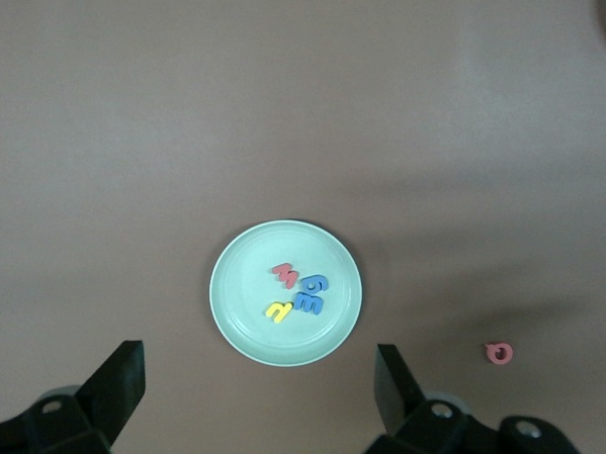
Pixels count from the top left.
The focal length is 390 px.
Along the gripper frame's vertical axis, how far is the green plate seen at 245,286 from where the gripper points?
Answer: For the arm to point straight at the green plate seen at 245,286, its up/down shift in the end effector's frame is 6.7 centimeters down.
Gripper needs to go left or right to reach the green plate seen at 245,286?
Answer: Left.
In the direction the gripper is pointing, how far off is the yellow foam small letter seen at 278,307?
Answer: The yellow foam small letter seen at 278,307 is 36.2 centimeters ahead.
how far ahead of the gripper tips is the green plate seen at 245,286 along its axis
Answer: 36.6 centimeters along the approach axis.
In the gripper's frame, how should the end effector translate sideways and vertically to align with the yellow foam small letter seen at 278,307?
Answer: In the gripper's frame, pointing the fingers straight at the yellow foam small letter seen at 278,307 calls for a shift of 0.1 centimeters to the right and 9.5 centimeters down.
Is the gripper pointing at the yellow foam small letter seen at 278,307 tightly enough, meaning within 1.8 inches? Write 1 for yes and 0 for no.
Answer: 0
